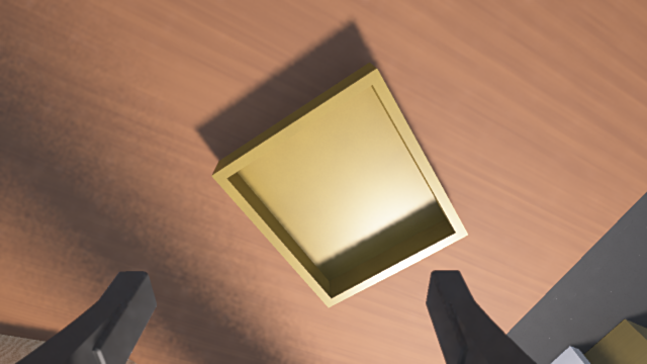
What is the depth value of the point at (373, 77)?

roughly 18.8 centimeters

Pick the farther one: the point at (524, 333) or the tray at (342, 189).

the point at (524, 333)

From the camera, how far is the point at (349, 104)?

roughly 21.2 centimeters

